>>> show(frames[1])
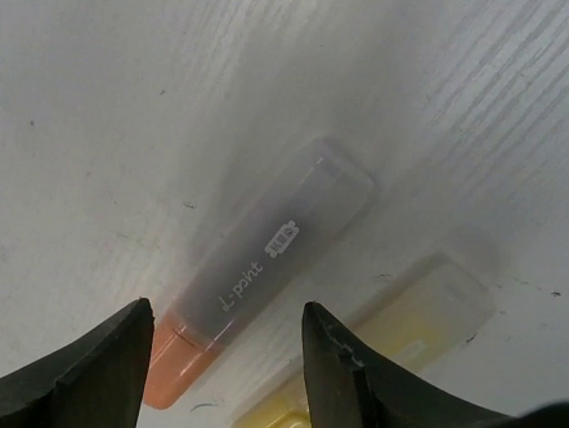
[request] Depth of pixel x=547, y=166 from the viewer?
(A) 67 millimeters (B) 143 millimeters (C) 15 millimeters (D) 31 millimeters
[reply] B
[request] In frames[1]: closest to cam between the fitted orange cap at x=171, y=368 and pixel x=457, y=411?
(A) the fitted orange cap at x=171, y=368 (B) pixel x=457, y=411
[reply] B
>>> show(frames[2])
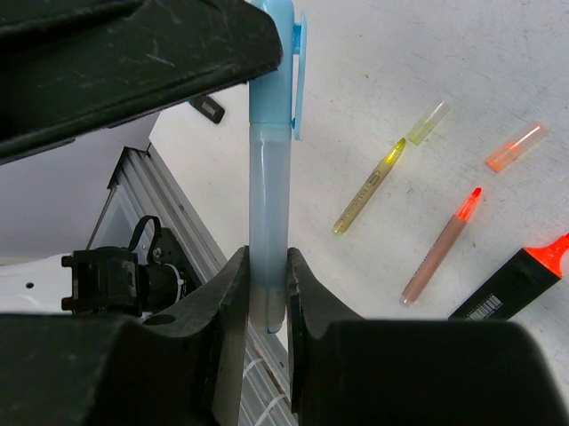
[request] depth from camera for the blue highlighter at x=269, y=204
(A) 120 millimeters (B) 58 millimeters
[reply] A
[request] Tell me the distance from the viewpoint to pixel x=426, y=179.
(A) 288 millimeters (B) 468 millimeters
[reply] A
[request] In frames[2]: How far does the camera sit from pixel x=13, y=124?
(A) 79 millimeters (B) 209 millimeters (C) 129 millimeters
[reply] A
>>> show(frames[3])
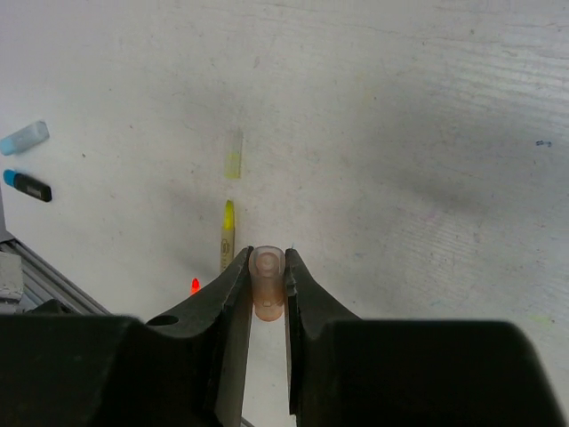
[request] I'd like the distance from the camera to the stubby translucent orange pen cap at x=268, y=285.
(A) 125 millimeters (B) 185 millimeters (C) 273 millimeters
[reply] A
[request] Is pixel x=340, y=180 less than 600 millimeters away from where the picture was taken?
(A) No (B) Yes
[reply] B
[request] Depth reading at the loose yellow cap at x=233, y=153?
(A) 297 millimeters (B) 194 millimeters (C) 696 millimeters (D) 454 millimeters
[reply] A
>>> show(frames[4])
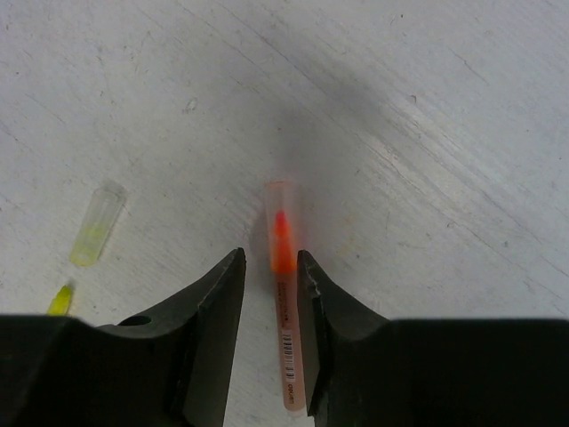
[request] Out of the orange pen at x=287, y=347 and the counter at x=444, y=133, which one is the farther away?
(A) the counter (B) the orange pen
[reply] B
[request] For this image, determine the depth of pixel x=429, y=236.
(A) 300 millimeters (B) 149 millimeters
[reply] B
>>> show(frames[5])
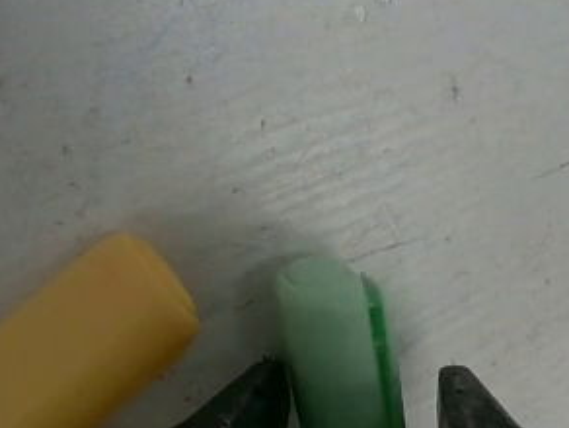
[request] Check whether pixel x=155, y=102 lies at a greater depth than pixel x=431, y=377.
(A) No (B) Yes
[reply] A
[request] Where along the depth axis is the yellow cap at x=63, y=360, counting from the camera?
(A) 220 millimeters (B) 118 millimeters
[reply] B
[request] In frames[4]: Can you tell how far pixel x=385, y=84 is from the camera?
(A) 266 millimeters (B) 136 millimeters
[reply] B
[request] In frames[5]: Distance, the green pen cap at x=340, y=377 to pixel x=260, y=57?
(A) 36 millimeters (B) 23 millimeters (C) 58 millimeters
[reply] C
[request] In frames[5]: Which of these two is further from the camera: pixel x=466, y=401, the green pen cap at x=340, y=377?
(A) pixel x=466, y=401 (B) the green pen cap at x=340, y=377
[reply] B
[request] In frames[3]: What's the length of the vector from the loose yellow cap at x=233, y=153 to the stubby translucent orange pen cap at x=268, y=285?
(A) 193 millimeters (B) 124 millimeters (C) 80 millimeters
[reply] A
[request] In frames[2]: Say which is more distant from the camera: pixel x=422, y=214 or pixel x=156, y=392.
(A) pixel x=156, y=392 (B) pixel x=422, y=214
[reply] B
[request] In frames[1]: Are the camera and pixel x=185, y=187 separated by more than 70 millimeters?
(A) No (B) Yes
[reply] B
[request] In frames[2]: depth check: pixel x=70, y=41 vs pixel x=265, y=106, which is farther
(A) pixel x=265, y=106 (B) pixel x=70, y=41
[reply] A
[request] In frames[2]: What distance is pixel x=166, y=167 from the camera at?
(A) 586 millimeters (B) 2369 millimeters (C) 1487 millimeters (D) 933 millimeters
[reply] A
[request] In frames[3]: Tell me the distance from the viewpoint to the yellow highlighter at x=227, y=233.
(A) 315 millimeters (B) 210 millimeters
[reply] A
